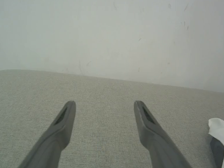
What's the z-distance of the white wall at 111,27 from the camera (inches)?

Close to 22.5 in.

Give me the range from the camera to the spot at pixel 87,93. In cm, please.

Around 37.7 cm.

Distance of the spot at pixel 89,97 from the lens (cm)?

35.9 cm or so.

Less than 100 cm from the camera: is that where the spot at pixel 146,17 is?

yes

